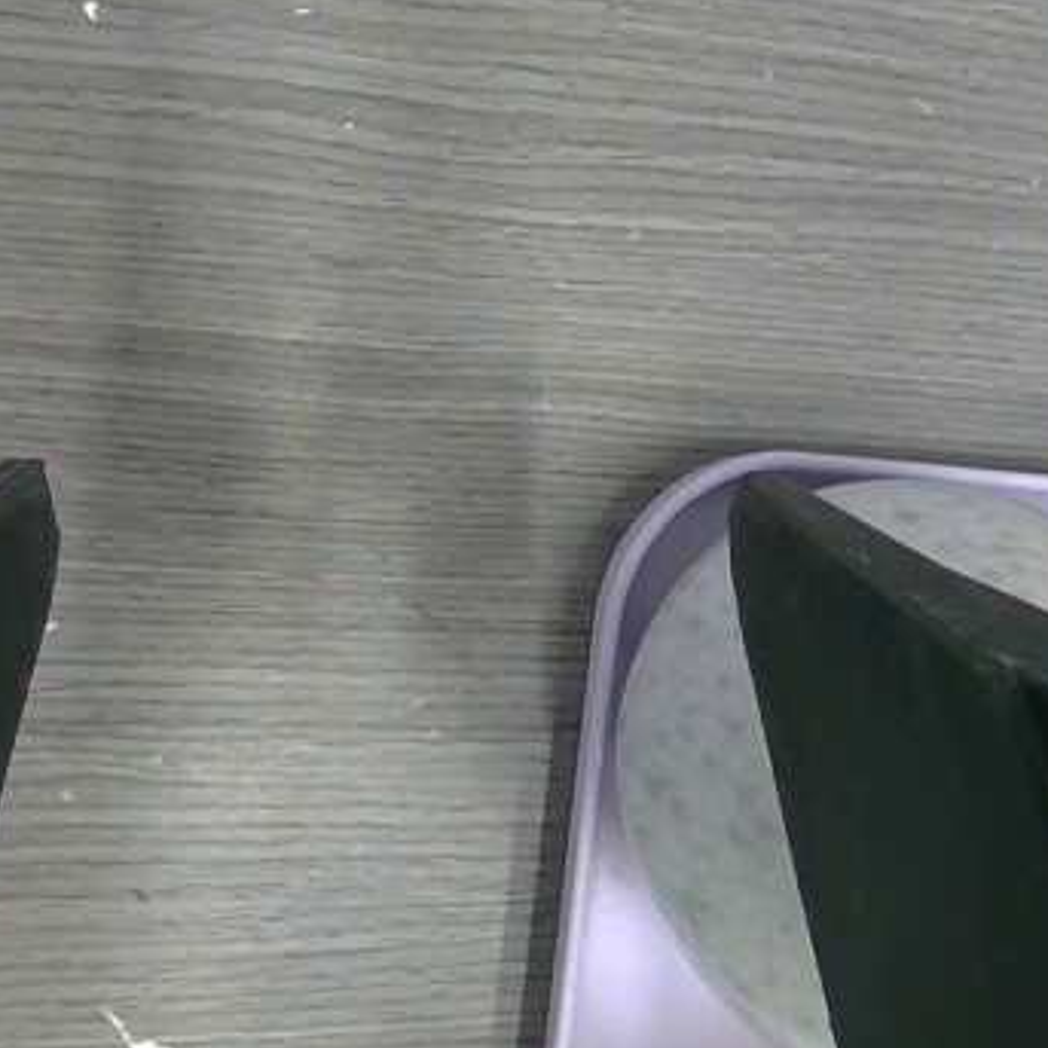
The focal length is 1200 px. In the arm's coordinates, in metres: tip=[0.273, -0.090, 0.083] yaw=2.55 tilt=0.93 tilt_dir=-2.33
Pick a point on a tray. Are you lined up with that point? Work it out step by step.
Tray: pixel (633, 1015)
Where the gripper would land if it went straight down: (308, 459)
Offset right in the image: about 0.064 m
Offset up in the image: about -0.108 m
Image right, in the arm's axes = (cos(yaw), sin(yaw)) = (cos(2.55), sin(2.55)) = (-0.830, 0.558)
Image up, in the arm's axes = (-sin(yaw), cos(yaw)) = (-0.558, -0.830)
Move = offset right * image right + offset up * image up = 0.064 * (-0.830, 0.558) + (-0.108) * (-0.558, -0.830) = (0.007, 0.125) m
Target = tip + move = (0.273, -0.090) + (0.007, 0.125) = (0.280, 0.035) m
Distance to move = sqrt(0.007^2 + 0.125^2) = 0.125 m
Lined up (within 0.02 m)? 0.125 >= 0.02, so no
